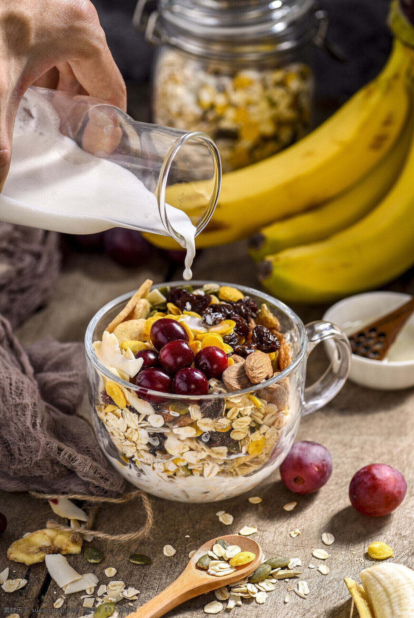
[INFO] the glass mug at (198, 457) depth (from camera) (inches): 16.8
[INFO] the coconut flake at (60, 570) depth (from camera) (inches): 17.1
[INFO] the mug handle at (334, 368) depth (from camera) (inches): 19.5
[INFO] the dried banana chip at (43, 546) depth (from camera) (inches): 17.5
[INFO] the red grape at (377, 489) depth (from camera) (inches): 18.2
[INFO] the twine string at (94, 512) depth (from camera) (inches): 18.4
